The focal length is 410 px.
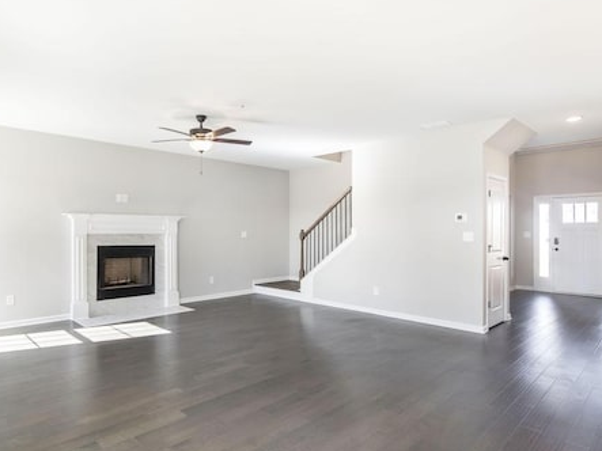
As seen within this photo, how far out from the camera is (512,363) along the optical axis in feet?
14.4

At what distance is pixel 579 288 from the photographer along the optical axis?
8412mm

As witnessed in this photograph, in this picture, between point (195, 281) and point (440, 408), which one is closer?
point (440, 408)

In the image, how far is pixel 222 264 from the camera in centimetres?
813

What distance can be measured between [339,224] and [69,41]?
6419mm

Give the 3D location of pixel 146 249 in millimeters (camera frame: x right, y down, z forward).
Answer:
(-2691, 411, 6807)

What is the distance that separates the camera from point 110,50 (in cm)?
309

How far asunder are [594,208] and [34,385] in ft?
30.9

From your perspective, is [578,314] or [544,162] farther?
[544,162]

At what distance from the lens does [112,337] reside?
501 cm

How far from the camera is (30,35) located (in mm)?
2791

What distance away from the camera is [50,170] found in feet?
18.8

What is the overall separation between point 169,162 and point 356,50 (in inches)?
192

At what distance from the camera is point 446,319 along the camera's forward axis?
593 centimetres

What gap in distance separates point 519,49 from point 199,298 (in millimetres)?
6330

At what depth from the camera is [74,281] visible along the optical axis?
5.85 m

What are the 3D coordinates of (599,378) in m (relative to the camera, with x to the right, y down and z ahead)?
(2.76, 1.42, 4.02)

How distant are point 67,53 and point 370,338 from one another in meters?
4.44

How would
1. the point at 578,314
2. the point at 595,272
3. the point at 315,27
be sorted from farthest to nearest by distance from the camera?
the point at 595,272, the point at 578,314, the point at 315,27

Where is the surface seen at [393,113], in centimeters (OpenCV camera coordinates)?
(111, -136, 505)

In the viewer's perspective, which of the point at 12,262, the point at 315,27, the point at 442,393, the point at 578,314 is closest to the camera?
the point at 315,27

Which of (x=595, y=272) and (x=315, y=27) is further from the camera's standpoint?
(x=595, y=272)

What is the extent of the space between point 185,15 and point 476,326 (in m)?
5.13
